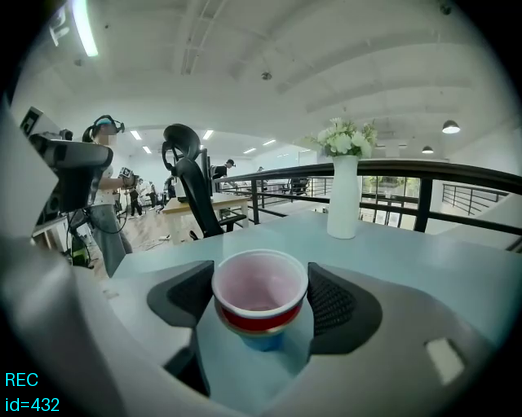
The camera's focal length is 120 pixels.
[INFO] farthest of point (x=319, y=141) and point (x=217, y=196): Point (x=217, y=196)
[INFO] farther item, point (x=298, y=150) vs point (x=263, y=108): Point (x=298, y=150)
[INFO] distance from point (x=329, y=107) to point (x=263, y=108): 2.34 m
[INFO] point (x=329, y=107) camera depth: 3.19 m
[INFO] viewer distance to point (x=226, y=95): 2.26 m
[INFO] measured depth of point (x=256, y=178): 1.33 m
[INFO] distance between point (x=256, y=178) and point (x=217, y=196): 0.54 m
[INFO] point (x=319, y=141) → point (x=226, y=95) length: 3.21 m
